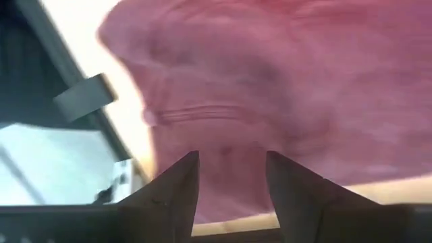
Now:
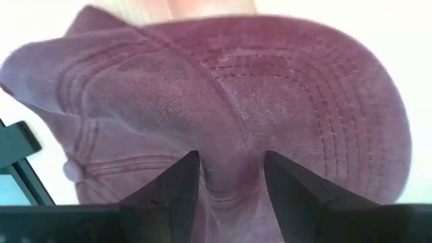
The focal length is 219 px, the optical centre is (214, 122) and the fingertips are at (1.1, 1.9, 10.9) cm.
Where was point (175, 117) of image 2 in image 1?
[252, 62]
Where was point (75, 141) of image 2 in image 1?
[152, 90]
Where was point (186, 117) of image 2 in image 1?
[265, 63]
